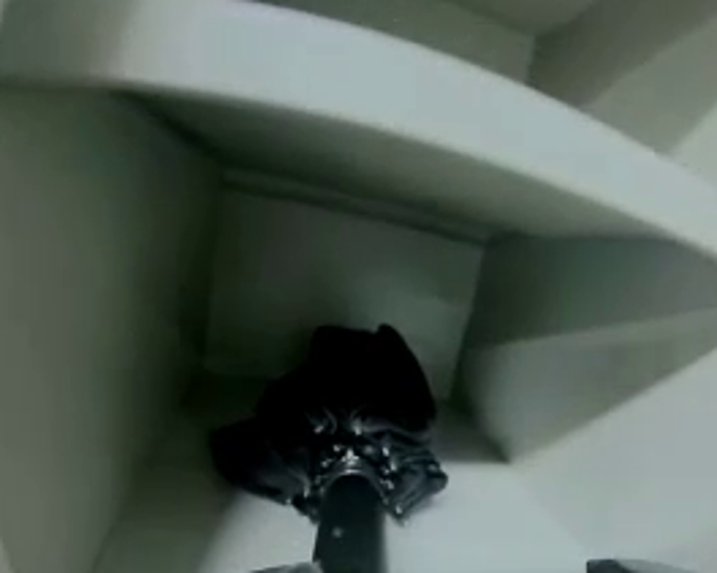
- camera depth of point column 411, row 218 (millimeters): 432
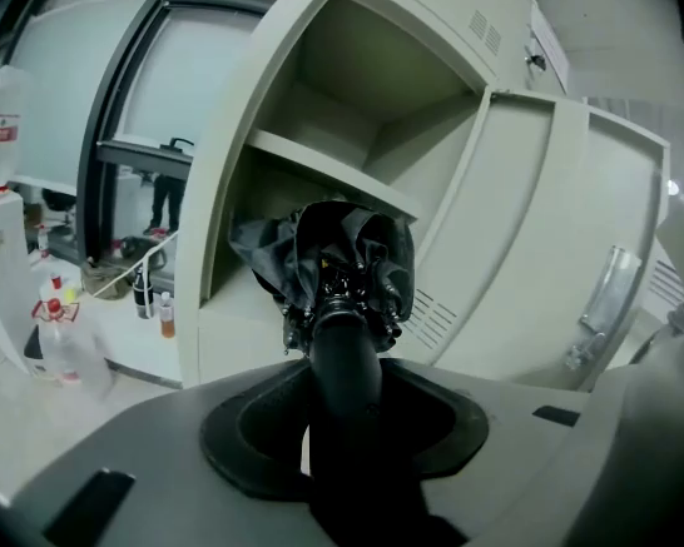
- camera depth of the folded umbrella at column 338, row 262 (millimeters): 120
